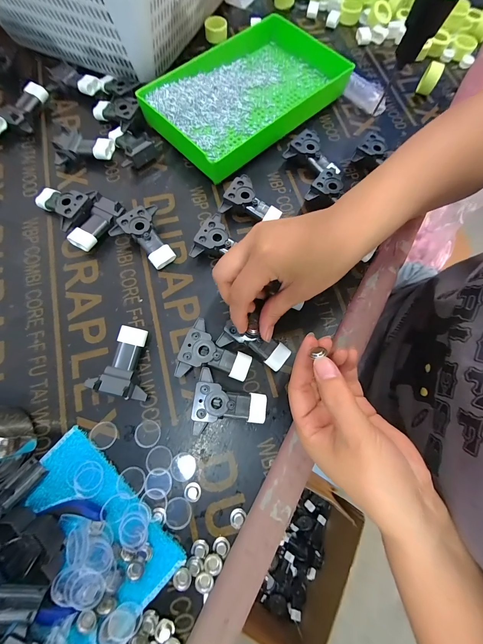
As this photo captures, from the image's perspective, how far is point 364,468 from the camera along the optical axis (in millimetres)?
169

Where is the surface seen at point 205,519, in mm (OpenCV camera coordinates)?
(-30, 167, 223)

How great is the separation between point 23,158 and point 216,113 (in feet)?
0.821

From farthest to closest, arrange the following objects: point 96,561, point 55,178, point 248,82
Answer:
point 248,82
point 55,178
point 96,561

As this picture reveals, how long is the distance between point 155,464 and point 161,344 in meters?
0.109

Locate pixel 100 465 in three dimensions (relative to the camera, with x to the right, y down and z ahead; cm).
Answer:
(-12.3, 12.4, 22.9)

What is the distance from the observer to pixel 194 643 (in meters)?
0.196

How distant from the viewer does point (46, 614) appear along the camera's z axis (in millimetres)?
189

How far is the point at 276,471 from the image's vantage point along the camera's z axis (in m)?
0.227

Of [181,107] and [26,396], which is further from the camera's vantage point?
[181,107]

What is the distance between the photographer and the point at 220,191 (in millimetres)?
324

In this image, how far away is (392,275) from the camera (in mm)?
287

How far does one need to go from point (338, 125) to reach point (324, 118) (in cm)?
2.2

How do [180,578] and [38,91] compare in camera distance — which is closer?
[180,578]

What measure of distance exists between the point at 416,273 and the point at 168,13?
512 mm

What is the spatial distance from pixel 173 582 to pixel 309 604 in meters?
0.604

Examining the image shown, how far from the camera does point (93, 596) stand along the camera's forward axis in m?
0.198

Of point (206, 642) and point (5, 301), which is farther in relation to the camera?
point (5, 301)

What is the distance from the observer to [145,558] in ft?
0.686

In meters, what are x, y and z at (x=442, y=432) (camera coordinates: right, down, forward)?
(0.151, 0.083, 0.198)

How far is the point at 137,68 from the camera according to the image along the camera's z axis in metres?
0.338

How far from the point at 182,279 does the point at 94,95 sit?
0.301 meters

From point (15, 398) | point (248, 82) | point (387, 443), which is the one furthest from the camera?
point (248, 82)
